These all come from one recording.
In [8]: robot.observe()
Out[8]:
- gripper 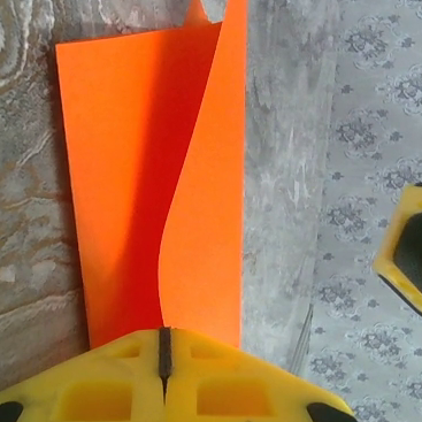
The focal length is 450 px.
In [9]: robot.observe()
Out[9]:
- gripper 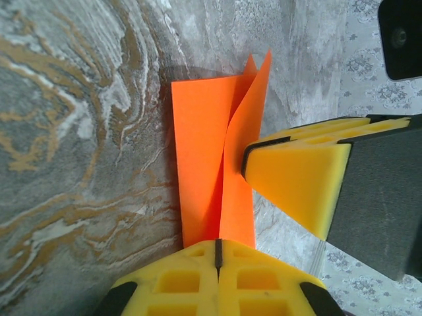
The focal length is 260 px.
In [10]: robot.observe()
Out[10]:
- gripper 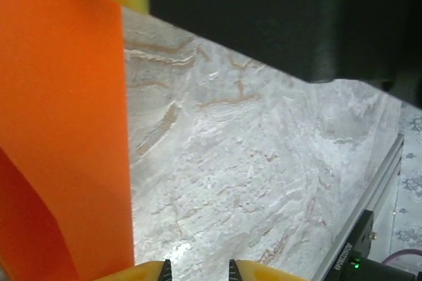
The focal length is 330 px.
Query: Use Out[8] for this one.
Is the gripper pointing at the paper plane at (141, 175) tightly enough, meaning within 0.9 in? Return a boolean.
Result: false
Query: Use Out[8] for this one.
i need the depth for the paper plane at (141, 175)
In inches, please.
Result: Somewhere near 3.6 in.
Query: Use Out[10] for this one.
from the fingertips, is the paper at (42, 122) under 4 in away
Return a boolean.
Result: true
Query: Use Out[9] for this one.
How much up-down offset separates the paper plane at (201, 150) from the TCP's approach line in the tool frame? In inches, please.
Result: 1.4 in up relative to the gripper axis.
